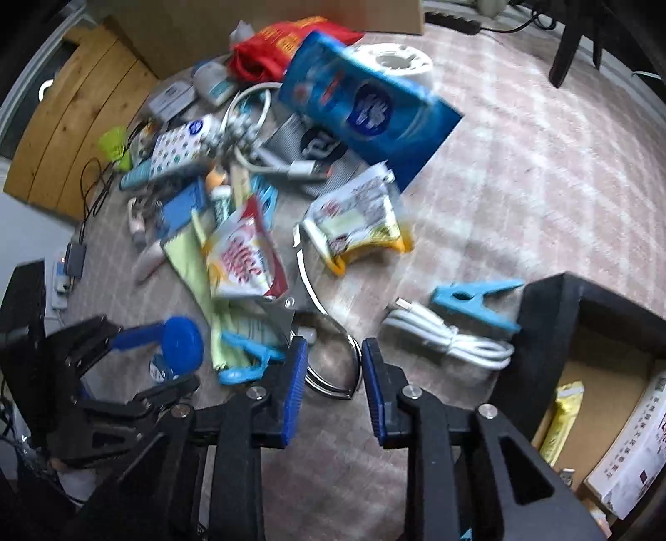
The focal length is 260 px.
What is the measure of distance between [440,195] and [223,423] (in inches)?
6.45

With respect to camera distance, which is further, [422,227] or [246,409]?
[422,227]

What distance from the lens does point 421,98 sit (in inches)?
4.40

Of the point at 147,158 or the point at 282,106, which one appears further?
the point at 147,158

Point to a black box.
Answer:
(590,316)

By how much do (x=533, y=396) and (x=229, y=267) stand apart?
191 millimetres

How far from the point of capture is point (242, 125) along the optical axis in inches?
6.55

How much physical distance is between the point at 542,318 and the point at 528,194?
3.35 inches

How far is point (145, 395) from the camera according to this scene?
0.10m

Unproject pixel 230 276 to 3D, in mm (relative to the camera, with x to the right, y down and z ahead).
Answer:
(-68, -1, 160)

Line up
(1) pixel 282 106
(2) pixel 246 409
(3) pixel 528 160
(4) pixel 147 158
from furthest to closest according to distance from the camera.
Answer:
(4) pixel 147 158
(1) pixel 282 106
(3) pixel 528 160
(2) pixel 246 409

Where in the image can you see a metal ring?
(333, 374)

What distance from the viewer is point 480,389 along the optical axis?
0.417ft

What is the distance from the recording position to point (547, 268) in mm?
121

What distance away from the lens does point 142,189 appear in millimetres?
230

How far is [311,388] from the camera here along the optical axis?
0.16 metres

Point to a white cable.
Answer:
(450, 341)

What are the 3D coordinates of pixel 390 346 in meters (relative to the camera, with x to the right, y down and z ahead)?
(0.034, 0.042, 0.148)

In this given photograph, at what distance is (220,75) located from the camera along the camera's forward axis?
21.0 centimetres

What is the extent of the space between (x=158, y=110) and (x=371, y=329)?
1.220 ft
